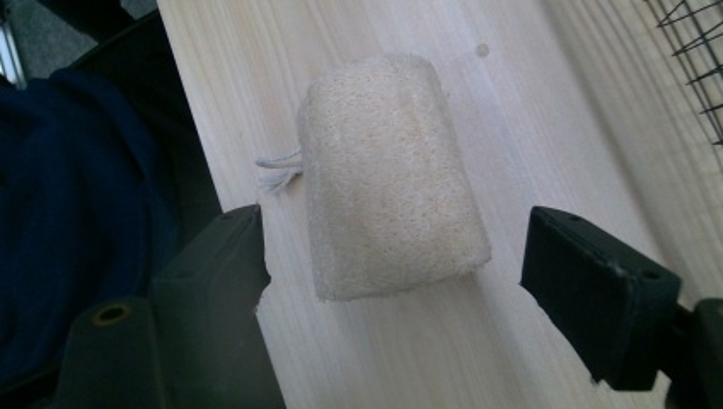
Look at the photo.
Question: how wide would u say the loofah at column 398, row 236 is
[millimetres] Digits only.
Answer: 55

Question: Tell me how far into the scene the loofah at column 398, row 236 sits, measured from the camera. [millimetres] Digits only.
Answer: 115

Question: Let me know the length of the loofah at column 398, row 236. [millimetres] Digits only.
Answer: 78

